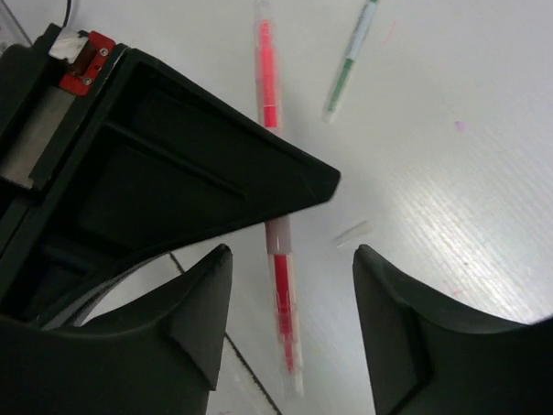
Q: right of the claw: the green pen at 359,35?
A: yes
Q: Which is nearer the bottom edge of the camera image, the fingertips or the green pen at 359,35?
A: the fingertips
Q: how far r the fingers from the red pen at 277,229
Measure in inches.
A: approx. 0.5 in
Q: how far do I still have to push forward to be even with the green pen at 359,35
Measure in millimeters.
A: approx. 212 mm
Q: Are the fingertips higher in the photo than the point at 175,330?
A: yes
